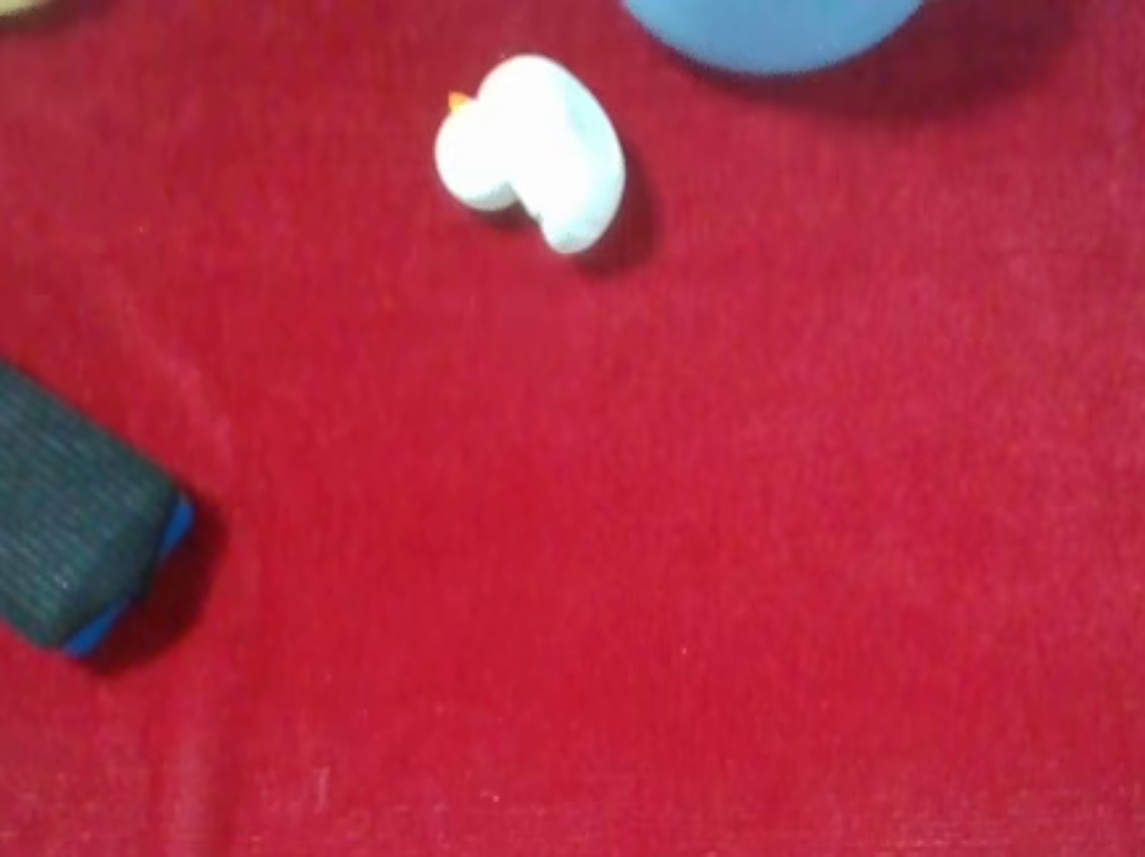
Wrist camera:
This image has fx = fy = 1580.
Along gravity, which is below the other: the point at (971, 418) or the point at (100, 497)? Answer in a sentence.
Of the point at (971, 418) and the point at (100, 497), the point at (971, 418) is lower.
